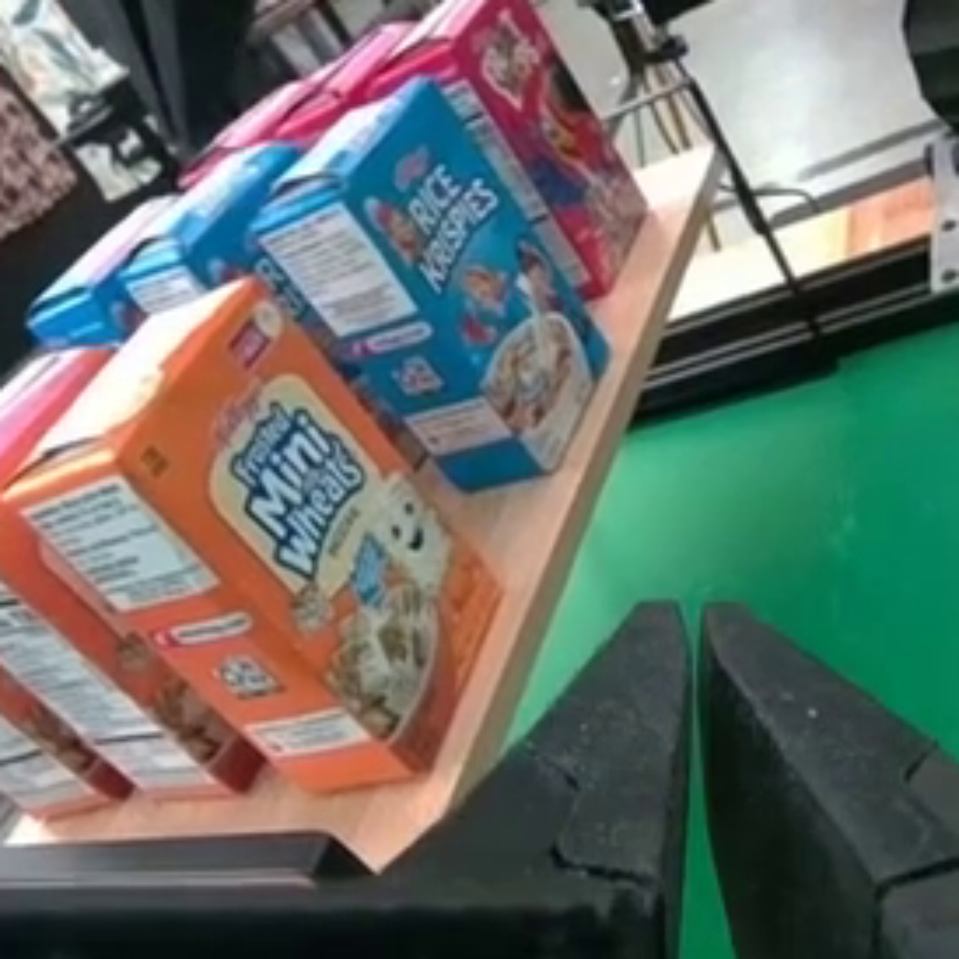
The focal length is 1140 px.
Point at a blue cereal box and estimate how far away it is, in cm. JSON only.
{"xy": [393, 236], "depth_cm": 34.3}
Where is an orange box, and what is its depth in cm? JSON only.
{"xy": [215, 491], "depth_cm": 26.2}
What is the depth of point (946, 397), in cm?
55.3
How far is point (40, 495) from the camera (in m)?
0.25
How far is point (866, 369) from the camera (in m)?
0.60
